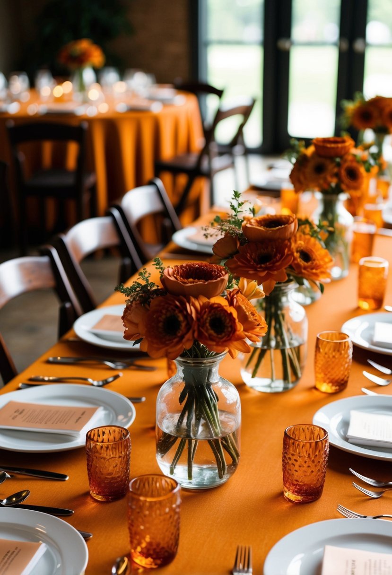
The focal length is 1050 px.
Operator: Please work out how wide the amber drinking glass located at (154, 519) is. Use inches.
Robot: Roughly 2.7 inches.
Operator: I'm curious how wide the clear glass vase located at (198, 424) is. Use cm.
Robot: Roughly 12.2 centimetres.
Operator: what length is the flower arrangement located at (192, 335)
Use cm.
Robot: Roughly 30.4 centimetres.
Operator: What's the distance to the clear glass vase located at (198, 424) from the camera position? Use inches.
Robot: Roughly 61.0 inches.
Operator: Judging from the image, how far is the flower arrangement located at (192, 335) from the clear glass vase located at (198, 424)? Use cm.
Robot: Roughly 17.5 centimetres.
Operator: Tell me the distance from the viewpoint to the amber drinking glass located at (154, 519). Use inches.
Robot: Roughly 54.6 inches.
